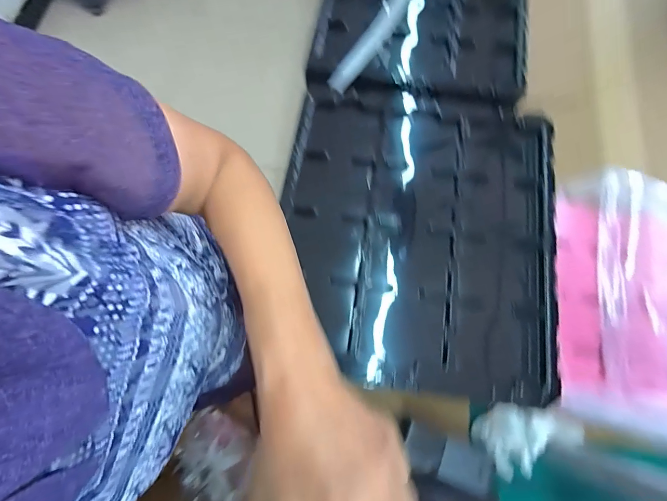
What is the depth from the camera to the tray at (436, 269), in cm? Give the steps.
Edges: (434, 103), (434, 392)
Real span parallel to the image plane: about 35.8 cm
Span in pixels = 392 - 103 = 289 px
Focal length: about 350 px
Depth = focal length * real span / span in pixels = 350 * 35.8 / 289 = 43.4 cm
